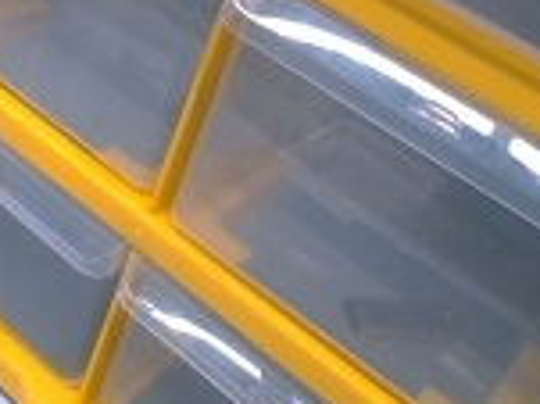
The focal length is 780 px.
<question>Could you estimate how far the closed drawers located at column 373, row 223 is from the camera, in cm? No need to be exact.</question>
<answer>Depth: 19 centimeters.</answer>
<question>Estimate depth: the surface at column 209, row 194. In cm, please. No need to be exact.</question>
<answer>Maybe 22 centimeters.</answer>
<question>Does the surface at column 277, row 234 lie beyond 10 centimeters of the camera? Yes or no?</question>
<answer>Yes</answer>
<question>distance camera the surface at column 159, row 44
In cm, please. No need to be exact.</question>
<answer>Somewhere near 21 centimeters.</answer>
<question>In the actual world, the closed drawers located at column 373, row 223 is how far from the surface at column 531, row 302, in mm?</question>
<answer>Somewhere around 40 millimeters.</answer>
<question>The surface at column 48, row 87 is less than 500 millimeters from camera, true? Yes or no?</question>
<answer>Yes</answer>
